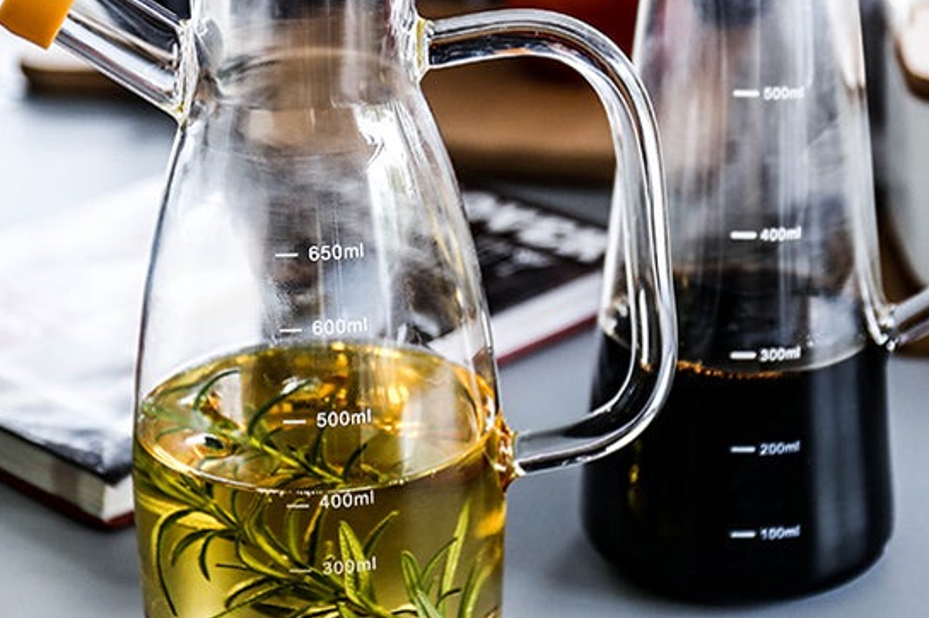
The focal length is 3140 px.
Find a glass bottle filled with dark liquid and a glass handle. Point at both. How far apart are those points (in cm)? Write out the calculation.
Glass bottle filled with dark liquid: pixel (767, 145), depth: about 82.4 cm
Glass handle: pixel (629, 205), depth: about 79.5 cm
Gap in the image plane: about 4.0 cm
Depth gap = 82.4 - 79.5 = 2.9 cm
Straight-line distance = sqrt(gap in the image plane^2 + depth gap^2) = sqrt(4.0^2 + 2.9^2) = 4.9 cm
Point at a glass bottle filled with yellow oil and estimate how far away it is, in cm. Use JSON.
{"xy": [327, 289], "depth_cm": 76.5}
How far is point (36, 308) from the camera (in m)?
1.01
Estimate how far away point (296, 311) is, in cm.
76.6
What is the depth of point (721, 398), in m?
0.83
